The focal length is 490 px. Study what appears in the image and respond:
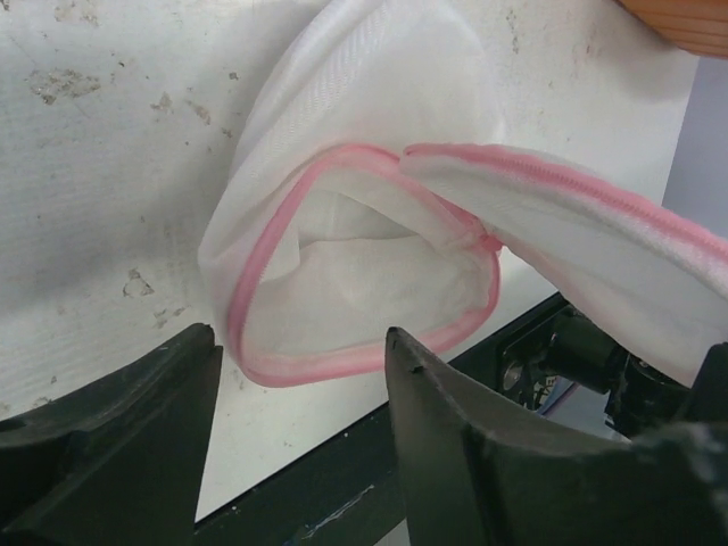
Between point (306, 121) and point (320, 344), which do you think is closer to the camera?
point (306, 121)

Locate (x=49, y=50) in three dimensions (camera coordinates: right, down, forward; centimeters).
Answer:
(-10.3, -7.3, 15.1)

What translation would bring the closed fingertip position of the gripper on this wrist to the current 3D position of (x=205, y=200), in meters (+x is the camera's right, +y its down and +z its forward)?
(-0.048, -0.050, 0.058)

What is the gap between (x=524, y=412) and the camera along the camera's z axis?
0.087 meters

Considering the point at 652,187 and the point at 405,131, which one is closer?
the point at 405,131

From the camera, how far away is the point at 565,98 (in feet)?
1.288

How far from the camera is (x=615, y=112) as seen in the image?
1.514 ft

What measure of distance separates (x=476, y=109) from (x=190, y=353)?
220 millimetres

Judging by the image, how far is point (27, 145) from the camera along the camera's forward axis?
0.505 feet

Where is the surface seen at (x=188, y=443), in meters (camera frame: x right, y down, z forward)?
(-0.041, 0.040, 0.111)

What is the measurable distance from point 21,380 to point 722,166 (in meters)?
0.732

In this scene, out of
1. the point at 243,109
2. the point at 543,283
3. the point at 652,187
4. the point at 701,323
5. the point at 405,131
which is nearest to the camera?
the point at 701,323

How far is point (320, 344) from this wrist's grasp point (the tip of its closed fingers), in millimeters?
110

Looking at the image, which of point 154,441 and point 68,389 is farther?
point 68,389

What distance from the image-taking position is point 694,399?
0.188m

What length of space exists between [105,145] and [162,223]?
0.124 feet

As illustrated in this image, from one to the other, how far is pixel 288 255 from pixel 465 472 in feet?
0.574

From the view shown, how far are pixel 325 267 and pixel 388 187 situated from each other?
0.167 feet

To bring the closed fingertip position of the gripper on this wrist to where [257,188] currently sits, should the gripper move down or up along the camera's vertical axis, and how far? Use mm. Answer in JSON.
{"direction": "up", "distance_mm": 52}

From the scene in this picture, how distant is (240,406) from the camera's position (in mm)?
257

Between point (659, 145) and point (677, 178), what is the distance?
0.122m

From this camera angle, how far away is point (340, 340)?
264 mm

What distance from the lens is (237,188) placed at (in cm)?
18.6

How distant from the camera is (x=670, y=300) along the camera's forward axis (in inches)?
7.09

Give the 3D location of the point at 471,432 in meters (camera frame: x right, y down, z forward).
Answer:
(0.015, 0.023, 0.072)

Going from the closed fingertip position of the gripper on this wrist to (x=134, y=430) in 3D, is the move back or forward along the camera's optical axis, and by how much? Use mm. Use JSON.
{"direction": "back", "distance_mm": 68}

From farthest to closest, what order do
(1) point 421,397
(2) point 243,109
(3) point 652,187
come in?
(3) point 652,187 → (2) point 243,109 → (1) point 421,397
